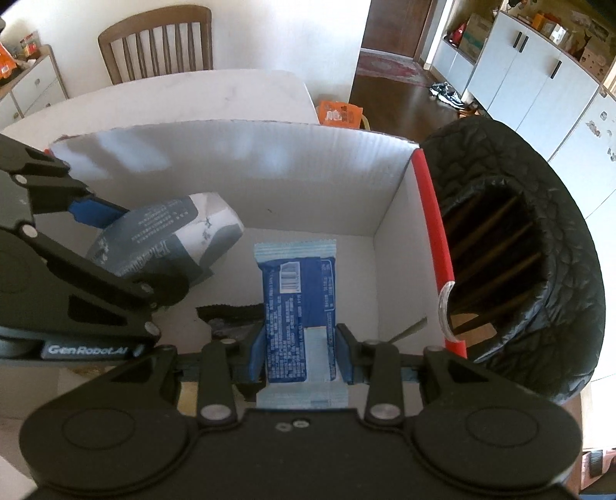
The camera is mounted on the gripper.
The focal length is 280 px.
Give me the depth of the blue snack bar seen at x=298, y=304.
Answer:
Looks like 13cm.
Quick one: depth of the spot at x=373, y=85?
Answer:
It's 177cm away.
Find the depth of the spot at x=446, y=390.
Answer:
6cm, roughly.
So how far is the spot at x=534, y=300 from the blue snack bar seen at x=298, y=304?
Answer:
Estimated: 30cm.
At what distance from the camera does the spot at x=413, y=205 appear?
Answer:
Around 16cm.
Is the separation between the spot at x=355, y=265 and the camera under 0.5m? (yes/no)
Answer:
Yes.
